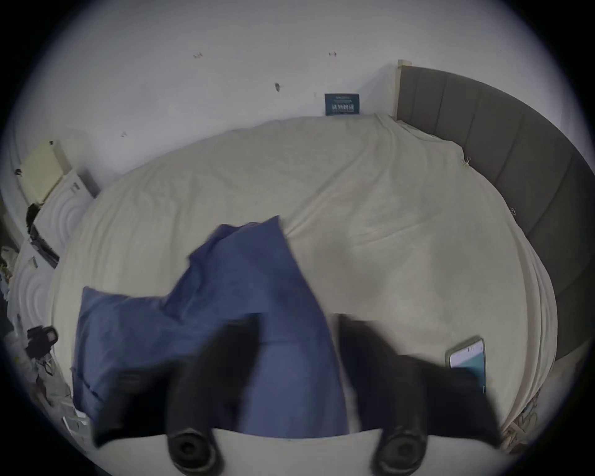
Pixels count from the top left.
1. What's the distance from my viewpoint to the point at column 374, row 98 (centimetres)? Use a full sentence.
Measured from the camera, the point at column 374, row 98 is 64.7cm away.
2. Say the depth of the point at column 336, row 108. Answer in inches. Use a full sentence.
In this image, the depth of the point at column 336, row 108 is roughly 27.7in.
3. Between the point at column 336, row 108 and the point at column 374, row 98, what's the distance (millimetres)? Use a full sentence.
The distance of the point at column 336, row 108 from the point at column 374, row 98 is about 211mm.
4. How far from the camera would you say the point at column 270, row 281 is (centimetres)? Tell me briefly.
The depth of the point at column 270, row 281 is 20.9cm.
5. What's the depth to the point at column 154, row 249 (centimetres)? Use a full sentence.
The range from the camera to the point at column 154, row 249 is 27.9cm.
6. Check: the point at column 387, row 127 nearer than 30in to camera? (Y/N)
Y
